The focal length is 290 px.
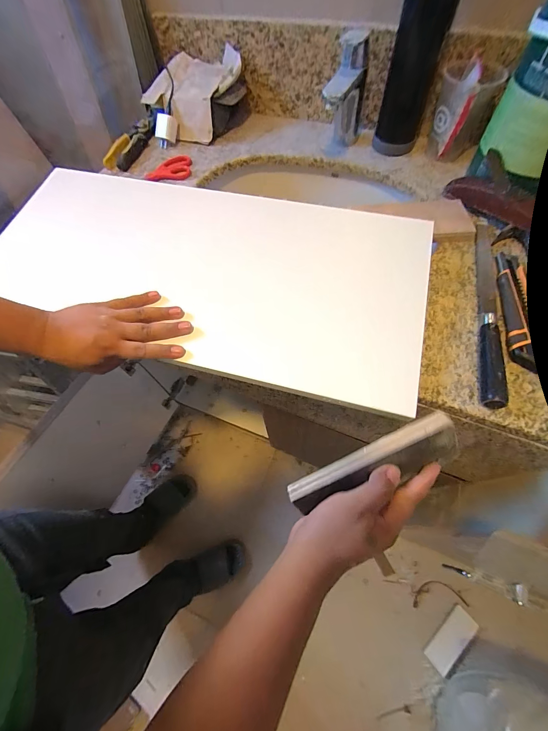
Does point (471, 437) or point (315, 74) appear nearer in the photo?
point (471, 437)

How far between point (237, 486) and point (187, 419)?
0.360m

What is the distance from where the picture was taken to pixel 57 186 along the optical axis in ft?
1.787

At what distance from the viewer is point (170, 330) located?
0.368 m

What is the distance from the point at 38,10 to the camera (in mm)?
650

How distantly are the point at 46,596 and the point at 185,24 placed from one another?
111.1cm

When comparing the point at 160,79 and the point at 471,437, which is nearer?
the point at 471,437

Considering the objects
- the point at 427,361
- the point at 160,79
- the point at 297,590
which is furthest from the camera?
the point at 160,79

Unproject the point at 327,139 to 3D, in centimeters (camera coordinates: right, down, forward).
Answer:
(11.4, -48.3, 61.5)

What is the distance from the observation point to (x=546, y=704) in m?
0.578

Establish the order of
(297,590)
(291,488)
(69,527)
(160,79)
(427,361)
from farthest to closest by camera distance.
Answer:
(160,79) > (69,527) > (427,361) > (291,488) > (297,590)

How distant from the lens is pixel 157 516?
1.080 meters

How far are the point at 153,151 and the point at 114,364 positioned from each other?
1.820 feet

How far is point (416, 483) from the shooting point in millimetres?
282

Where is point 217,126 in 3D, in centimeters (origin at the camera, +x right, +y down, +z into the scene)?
(-12.1, -51.5, 62.0)

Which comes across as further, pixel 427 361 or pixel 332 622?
pixel 332 622

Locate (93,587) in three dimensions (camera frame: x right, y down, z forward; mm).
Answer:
(-397, 488, 631)

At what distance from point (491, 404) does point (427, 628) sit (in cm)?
101.6

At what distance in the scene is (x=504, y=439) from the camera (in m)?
0.354

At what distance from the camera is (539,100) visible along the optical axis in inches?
14.75

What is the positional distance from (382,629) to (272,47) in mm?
1591

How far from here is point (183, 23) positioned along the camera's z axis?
619 mm

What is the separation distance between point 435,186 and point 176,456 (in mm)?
1209
